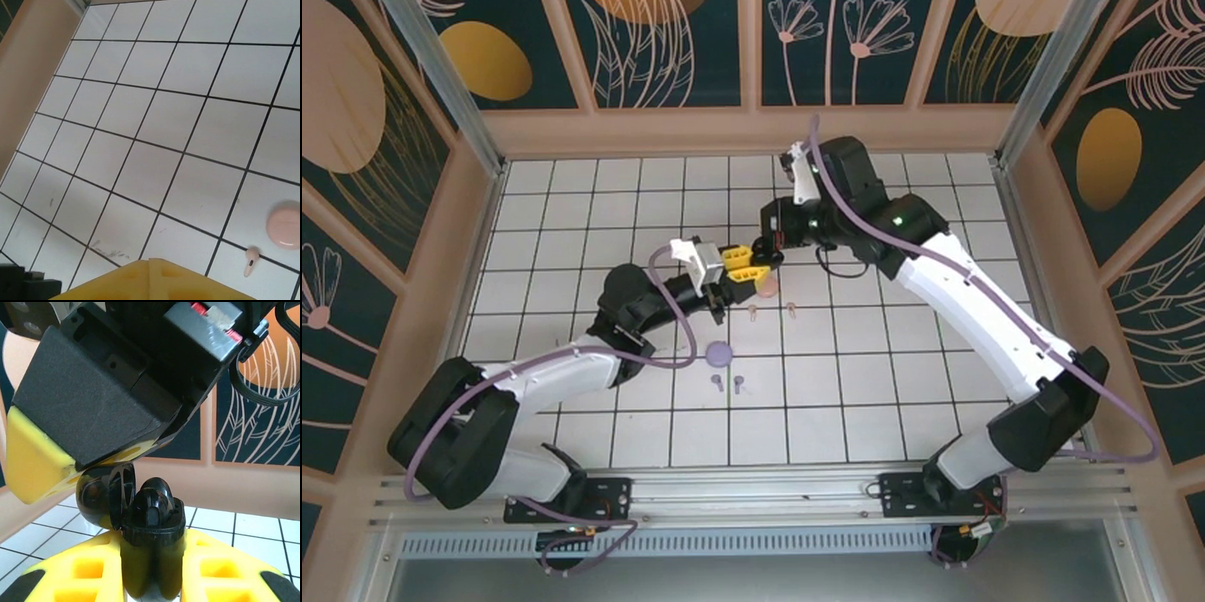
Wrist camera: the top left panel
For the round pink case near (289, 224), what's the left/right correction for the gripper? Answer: 167 millimeters to the right.
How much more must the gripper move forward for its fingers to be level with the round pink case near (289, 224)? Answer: 196 millimeters in the pointing direction.
